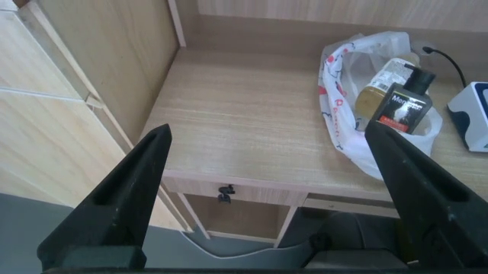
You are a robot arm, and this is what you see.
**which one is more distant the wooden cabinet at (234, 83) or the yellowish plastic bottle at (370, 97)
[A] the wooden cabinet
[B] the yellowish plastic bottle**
[A] the wooden cabinet

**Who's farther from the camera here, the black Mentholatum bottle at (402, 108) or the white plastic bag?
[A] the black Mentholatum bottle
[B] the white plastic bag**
[B] the white plastic bag

